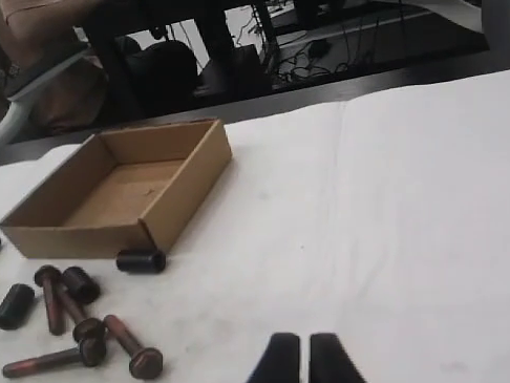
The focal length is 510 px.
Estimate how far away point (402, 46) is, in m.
2.201
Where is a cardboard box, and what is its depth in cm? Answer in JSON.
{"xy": [131, 188], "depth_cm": 50.5}
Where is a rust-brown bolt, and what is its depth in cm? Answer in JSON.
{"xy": [145, 366], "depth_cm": 30.5}
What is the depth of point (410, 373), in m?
0.270
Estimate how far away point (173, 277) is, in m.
0.380
